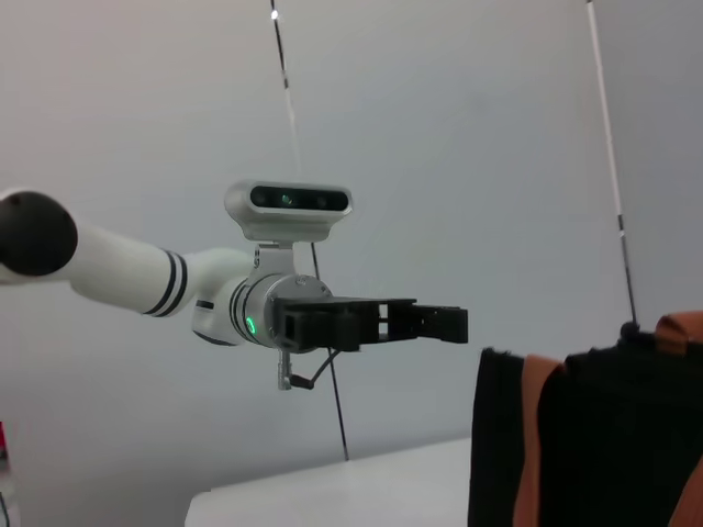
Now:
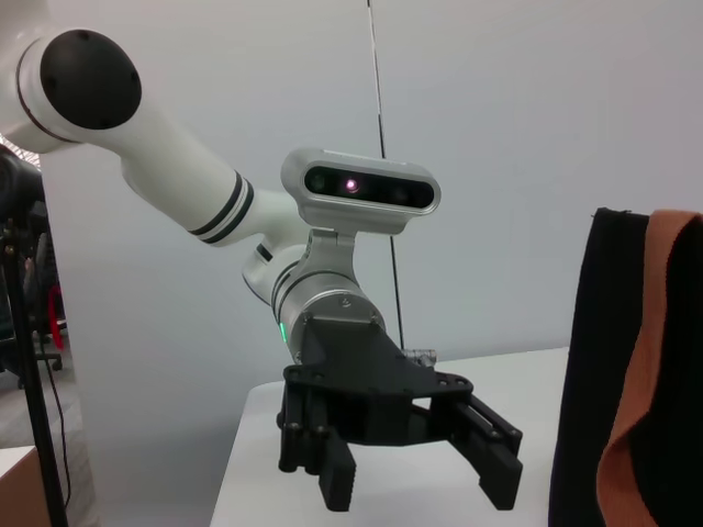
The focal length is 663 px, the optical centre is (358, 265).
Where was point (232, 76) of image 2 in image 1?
[164, 192]
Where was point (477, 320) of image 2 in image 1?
[414, 411]
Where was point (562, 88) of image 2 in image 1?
[477, 190]
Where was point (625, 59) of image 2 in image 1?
[531, 162]
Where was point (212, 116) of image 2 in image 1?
[146, 231]
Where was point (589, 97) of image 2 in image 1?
[501, 197]
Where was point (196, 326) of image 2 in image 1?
[135, 436]
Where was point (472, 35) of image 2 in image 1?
[390, 146]
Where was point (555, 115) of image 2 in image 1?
[472, 215]
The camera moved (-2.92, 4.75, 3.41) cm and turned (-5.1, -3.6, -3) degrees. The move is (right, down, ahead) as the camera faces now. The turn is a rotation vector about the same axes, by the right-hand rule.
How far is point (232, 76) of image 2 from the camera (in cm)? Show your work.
In image 1: (164, 192)
Lens distortion: small
Corrected for the turn = (164, 192) rotated by (5.1, 3.6, 3) degrees = (212, 124)
Parallax in y = 124 − 76 = 48 px
Pixels from centre = 124 − 265 = -141 px
Depth = (focal length × move down − pixels from centre × move ahead) ÷ parallax = (663 × 4.75 − (-141) × 3.41) ÷ 48 = (3149.25 − (-480.81)) ÷ 48 = 3630.06 ÷ 48 = 75.6 cm
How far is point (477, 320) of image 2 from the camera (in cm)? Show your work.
In image 1: (414, 411)
Lens distortion: small
Corrected for the turn = (414, 411) rotated by (5.1, 3.6, 3) degrees = (449, 355)
Parallax in y = 355 − 320 = 35 px
Pixels from centre = 355 − 265 = 90 px
Depth = (focal length × move down − pixels from centre × move ahead) ÷ parallax = (663 × 4.75 − 90 × 3.41) ÷ 35 = (3149.25 − 306.9) ÷ 35 = 2842.35 ÷ 35 = 81.2 cm
